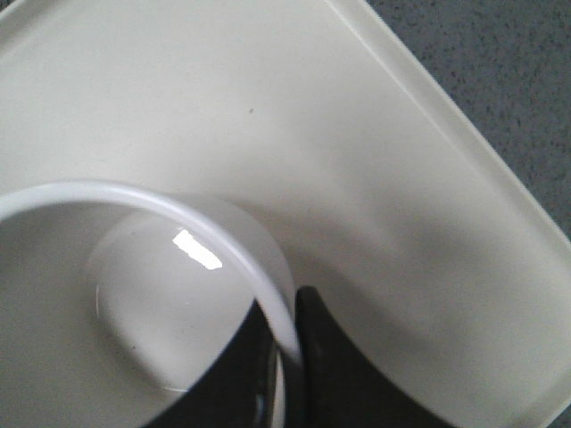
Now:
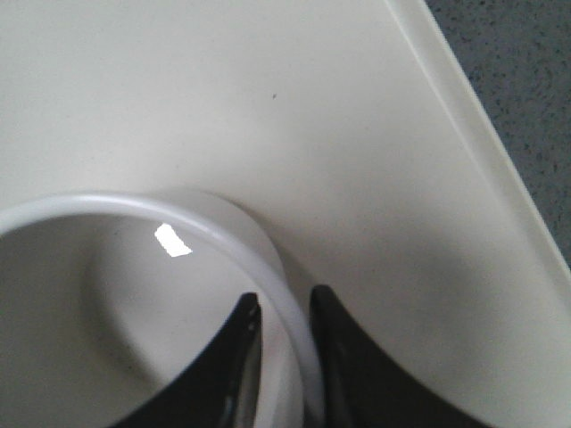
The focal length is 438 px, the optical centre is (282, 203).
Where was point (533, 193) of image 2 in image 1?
[504, 149]
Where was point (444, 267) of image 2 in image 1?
[434, 233]
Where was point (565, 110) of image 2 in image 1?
[517, 68]
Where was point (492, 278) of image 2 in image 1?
[481, 234]
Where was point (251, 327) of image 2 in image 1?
on the gripper
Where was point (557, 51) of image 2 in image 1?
[498, 16]
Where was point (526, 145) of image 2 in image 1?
[488, 107]
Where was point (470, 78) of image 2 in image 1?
[423, 57]
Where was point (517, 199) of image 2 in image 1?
[488, 158]
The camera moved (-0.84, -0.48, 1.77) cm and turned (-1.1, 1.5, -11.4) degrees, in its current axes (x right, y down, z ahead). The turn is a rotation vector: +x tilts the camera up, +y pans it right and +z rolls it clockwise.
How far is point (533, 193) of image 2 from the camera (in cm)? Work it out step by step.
Same point in image 1: (504, 149)
Lens distortion: small
Corrected for the turn = (504, 149) rotated by (1.1, -1.5, 11.4) degrees = (497, 185)
Shift in x = 497 - 533 = -36 px
Pixels from centre = 497 - 282 = 215 px
Depth = (focal length * move right - pixels from centre * move ahead) / shift = (438 * (-0.84) - 215 * 1.77) / (-36) = (-367.92 - 380.55) / (-36) = -748.47 / (-36) = 20.8 cm
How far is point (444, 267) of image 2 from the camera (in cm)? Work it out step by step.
Same point in image 1: (434, 233)
Lens distortion: small
Corrected for the turn = (434, 233) rotated by (1.1, -1.5, 11.4) degrees = (413, 252)
Shift in x = 413 - 444 = -31 px
Pixels from centre = 413 - 282 = 131 px
Depth = (focal length * move right - pixels from centre * move ahead) / shift = (438 * (-0.84) - 131 * 1.77) / (-31) = (-367.92 - 231.87) / (-31) = -599.79 / (-31) = 19.3 cm
